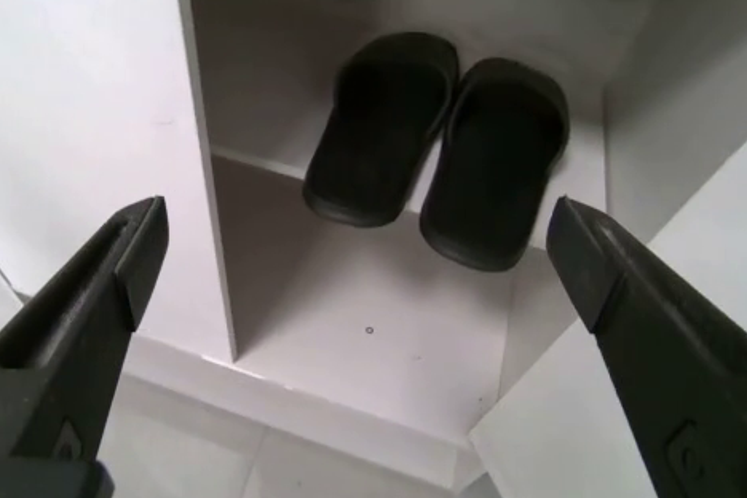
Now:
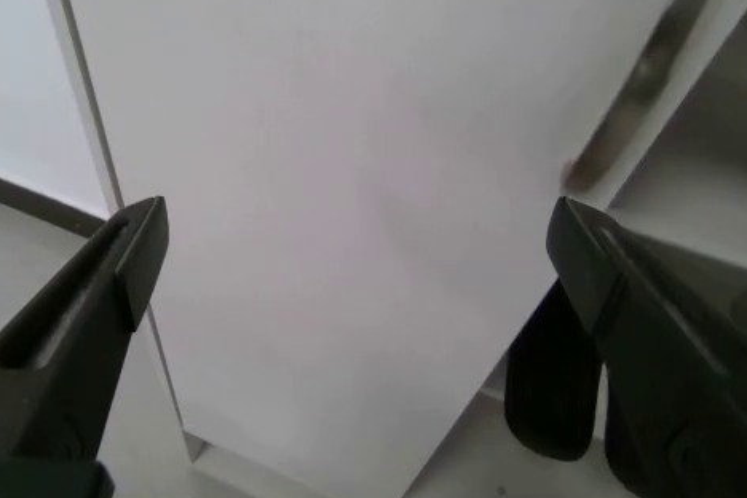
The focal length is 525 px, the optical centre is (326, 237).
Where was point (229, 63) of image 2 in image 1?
out of view
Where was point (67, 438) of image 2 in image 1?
on the gripper
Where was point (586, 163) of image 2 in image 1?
out of view
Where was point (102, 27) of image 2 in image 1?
out of view
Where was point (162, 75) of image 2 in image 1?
out of view
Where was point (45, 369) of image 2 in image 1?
on the gripper
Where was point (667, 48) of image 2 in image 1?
out of view
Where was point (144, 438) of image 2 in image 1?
[4, 323]
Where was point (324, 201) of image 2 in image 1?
out of view
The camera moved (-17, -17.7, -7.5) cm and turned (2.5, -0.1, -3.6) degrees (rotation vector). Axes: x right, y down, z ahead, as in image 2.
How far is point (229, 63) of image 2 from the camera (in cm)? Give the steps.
In image 1: out of view, so can't triangulate
Depth ≈ 24.8 cm
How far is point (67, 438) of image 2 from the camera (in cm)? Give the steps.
In image 1: it moves with the camera, so can't triangulate
Depth ≈ 8.0 cm
